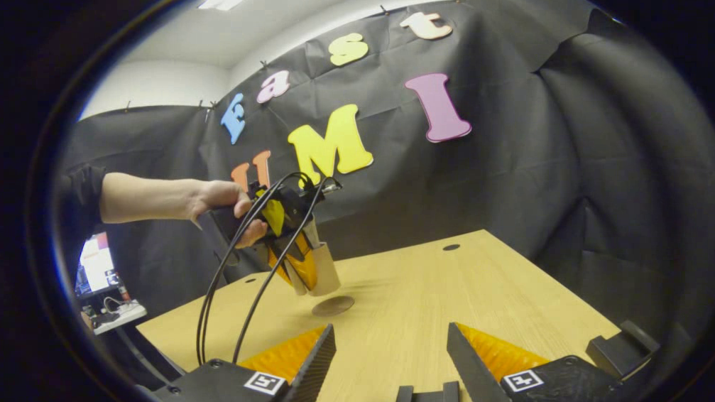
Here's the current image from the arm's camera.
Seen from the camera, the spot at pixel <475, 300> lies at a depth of 0.262 m.
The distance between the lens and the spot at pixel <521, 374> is 0.045 m.
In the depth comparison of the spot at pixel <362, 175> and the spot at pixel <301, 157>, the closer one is the spot at pixel <362, 175>.
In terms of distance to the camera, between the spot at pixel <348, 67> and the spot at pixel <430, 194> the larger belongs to the spot at pixel <348, 67>.
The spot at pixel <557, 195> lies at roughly 0.508 m from the camera.
